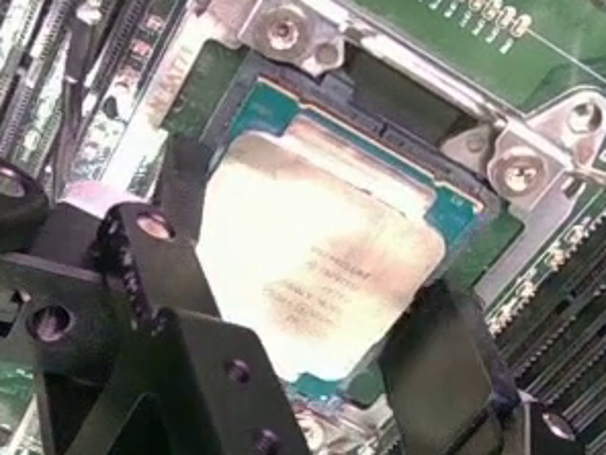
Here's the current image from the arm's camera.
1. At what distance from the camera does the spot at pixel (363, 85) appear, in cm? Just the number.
13.9
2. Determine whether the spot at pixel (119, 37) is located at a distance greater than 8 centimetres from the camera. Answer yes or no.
Yes
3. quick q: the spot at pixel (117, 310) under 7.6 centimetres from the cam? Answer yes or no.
No
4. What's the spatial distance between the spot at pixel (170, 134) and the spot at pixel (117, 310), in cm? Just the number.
4.6
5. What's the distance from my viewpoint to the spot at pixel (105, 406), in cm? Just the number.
10.0
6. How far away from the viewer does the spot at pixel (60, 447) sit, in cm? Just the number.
10.4
